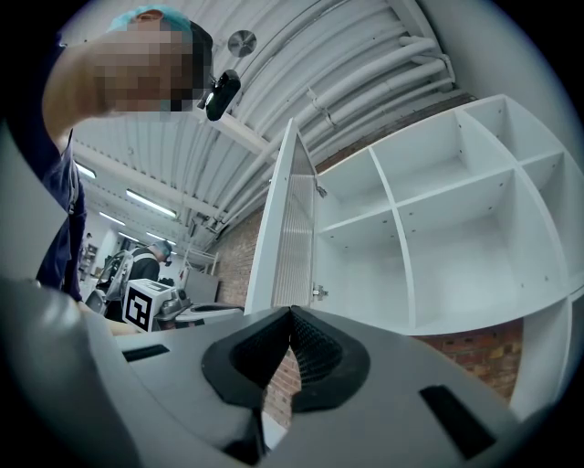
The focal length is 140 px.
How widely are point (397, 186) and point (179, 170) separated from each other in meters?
2.825

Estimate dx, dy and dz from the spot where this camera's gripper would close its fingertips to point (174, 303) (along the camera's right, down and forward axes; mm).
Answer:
(-184, 54, 62)

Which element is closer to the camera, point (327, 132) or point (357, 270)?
point (357, 270)

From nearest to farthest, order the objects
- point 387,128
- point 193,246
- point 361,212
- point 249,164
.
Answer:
point 361,212 → point 387,128 → point 249,164 → point 193,246

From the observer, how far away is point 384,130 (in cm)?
79.5

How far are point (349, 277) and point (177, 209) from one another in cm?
388.0

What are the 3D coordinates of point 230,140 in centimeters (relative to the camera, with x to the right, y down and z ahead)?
(-76.7, -117.0, 140.0)

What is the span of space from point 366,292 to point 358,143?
43.94 inches

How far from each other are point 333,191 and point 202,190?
8.397ft

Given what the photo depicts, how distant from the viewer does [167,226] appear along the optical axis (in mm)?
3752

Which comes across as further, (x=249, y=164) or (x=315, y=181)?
(x=249, y=164)

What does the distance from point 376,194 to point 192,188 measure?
2.907 m

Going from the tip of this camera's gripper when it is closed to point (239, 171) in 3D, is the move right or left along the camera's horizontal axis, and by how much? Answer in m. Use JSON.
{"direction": "left", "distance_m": 0.784}

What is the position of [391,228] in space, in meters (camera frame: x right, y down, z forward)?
(0.341, -0.026, 0.424)

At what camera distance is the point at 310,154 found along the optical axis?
114.9 cm

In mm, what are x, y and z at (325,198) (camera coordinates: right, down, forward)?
(156, -183, 652)

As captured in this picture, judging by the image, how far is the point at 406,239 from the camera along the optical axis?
46.3 cm

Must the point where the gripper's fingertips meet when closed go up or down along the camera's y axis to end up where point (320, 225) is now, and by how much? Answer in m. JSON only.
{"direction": "up", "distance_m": 0.097}

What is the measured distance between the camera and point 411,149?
16.42 inches

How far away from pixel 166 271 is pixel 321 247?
21.337 ft

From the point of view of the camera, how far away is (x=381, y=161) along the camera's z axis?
19.90 inches

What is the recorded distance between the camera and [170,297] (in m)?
0.176

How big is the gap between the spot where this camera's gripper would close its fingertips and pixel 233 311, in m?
0.129

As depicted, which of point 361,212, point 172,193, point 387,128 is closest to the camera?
point 361,212

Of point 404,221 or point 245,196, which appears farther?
point 245,196

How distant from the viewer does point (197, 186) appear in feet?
7.143

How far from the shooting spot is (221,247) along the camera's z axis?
2839 mm
